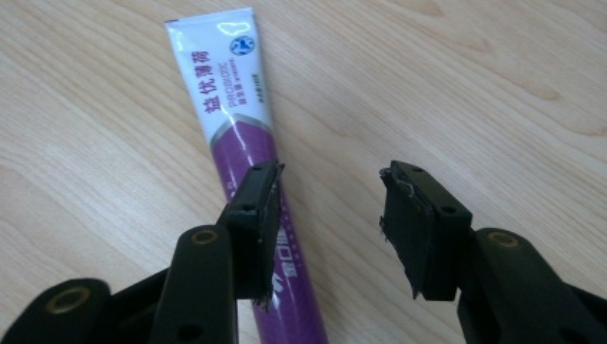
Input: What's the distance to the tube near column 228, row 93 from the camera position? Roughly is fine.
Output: Roughly 15 centimetres.
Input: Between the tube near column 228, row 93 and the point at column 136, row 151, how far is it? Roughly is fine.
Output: Straight line: 6 centimetres.
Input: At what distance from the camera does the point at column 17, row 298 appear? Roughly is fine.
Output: Its depth is about 15 centimetres.
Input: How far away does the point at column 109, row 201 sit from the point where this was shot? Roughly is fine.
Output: That's 16 centimetres.
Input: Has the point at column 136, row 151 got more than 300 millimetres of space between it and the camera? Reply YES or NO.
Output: NO
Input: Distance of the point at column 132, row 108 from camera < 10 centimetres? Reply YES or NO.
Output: NO
